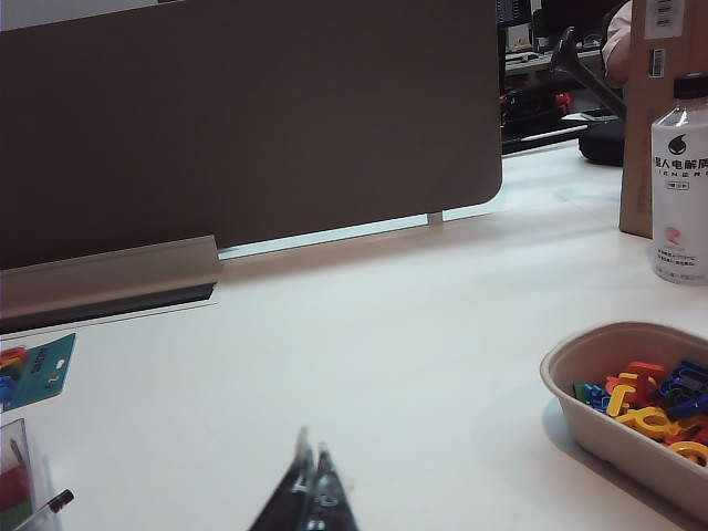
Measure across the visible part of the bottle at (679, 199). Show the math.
Real size ≈ 16.5 cm
Endpoints: (679, 104), (679, 282)
Apparent size = 282 - 104 = 178 px
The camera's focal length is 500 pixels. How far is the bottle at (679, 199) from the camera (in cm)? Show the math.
Distance = focal length · real size / apparent size = 500 · 16.5 / 178 = 46.3 cm
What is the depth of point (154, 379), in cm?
47.3
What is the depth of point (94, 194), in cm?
68.9
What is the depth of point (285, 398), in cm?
41.4
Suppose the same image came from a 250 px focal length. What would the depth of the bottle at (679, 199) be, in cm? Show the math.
Distance = focal length · real size / apparent size = 250 · 16.5 / 178 = 23.2 cm
